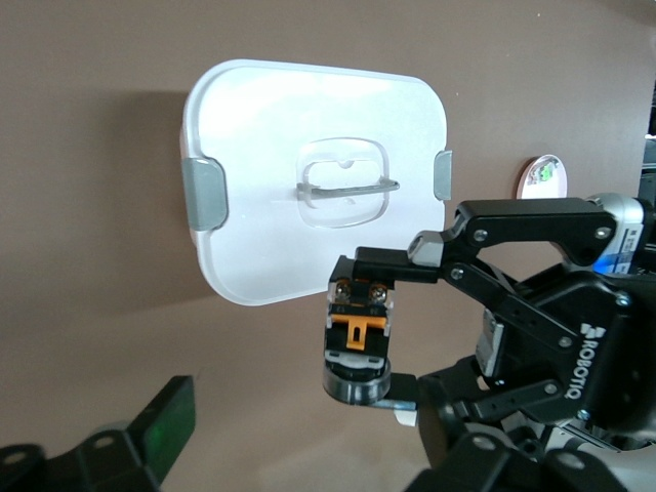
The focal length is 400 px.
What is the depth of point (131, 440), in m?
0.112
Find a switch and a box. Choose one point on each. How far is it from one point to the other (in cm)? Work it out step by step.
Switch: at (356, 325), depth ≈ 20.5 cm
Box: at (278, 123), depth ≈ 38.4 cm
Gap across the image ≈ 17.4 cm
Depth gap = 38.4 − 20.5 = 17.9 cm
Distance = √(gap across the image² + depth gap²) = √(17.4² + 17.9²) = 25.0 cm
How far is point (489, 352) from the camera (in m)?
0.224
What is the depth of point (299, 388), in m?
0.640
